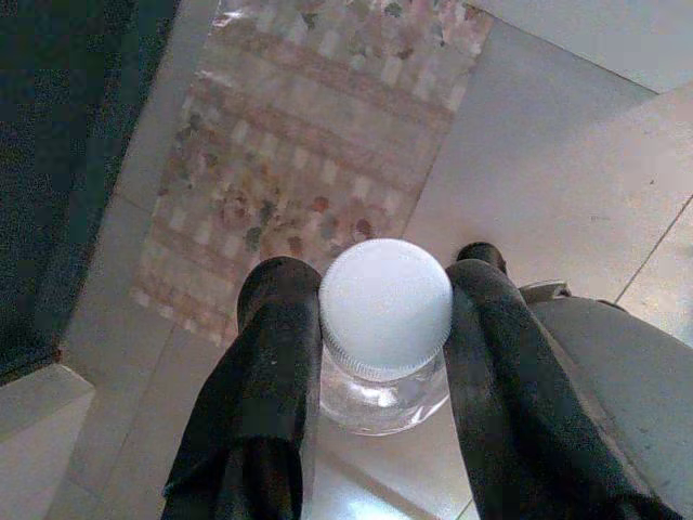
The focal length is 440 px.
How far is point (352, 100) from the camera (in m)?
0.648
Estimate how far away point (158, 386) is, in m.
0.807
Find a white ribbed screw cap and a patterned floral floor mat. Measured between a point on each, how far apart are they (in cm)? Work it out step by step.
White ribbed screw cap: pixel (386, 309), depth ≈ 8.8 cm
Patterned floral floor mat: pixel (313, 140), depth ≈ 66.9 cm
Offset in the image plane ≈ 20.0 cm
Depth offset = 66.9 - 8.8 = 58.1 cm
Total distance = sqrt(offset in the image plane^2 + depth offset^2) = sqrt(20.0^2 + 58.1^2) = 61.4 cm
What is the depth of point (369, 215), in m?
0.673
